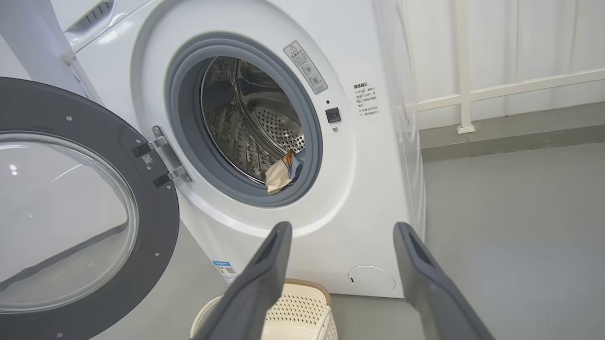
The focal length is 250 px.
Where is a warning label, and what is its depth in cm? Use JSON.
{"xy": [294, 50], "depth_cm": 35.9}
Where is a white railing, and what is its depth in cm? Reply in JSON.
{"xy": [603, 72], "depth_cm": 85.1}
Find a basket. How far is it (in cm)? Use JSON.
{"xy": [298, 338], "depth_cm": 56.2}
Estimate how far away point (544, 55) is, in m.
0.894
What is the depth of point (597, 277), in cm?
48.9
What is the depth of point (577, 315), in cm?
44.2
